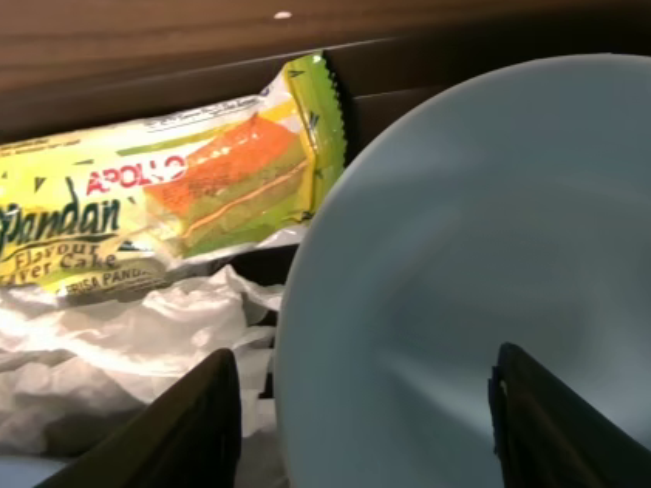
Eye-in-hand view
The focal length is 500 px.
### Tell me the sideways offset of the light-blue bowl near (594, 215) relative to the end effector.
right by 5.9 centimeters

### How far in front of the tool tip does the light-blue bowl near (594, 215) sit along the gripper's pointing direction, ignoring sideways offset?
around 4.2 centimeters

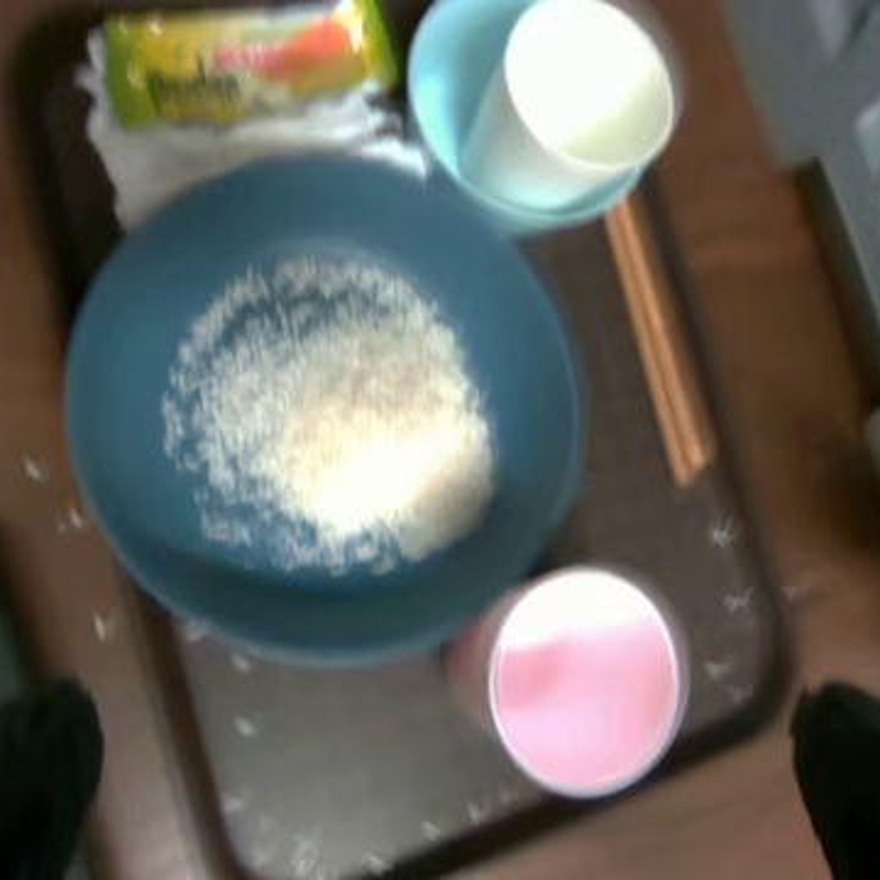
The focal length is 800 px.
### Tell me the sideways offset of the black tray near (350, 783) relative to the end effector.
left by 4.0 centimeters

### How far in front of the tool tip does the light-blue bowl near (448, 106) sit along the gripper's pointing direction, ignoring sideways offset?
around 32.5 centimeters

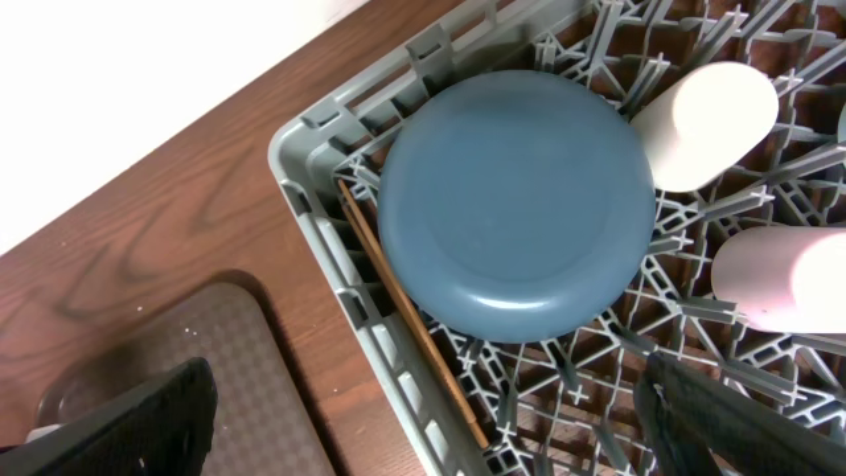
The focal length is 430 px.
### Tell me the sideways offset of the pink cup relative to the end effector.
right by 21.2 centimeters

### How far in front of the tool tip does the pink cup sit along the gripper's pointing direction, ignoring sideways offset?
around 15.1 centimeters

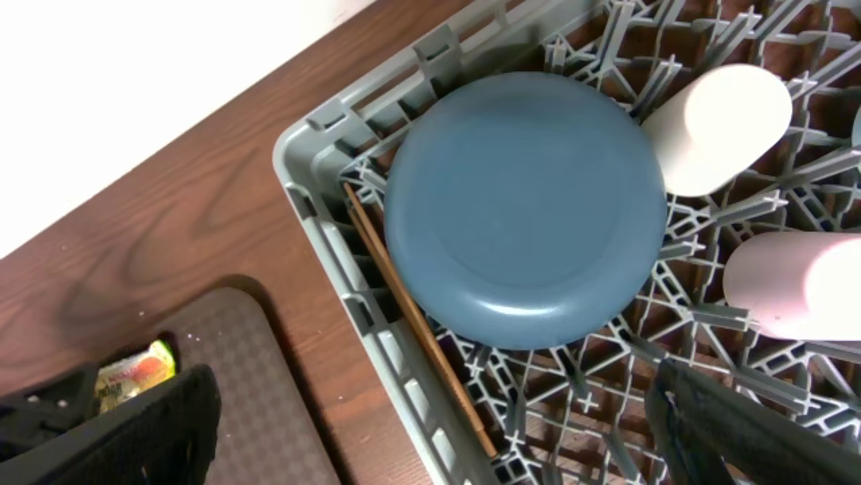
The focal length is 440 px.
### Tell me the sideways offset of the pink cup relative to the end effector.
right by 21.2 centimeters

### How far in front of the tool tip does the pink cup sit along the gripper's pointing direction, ignoring sideways offset?
around 15.0 centimeters

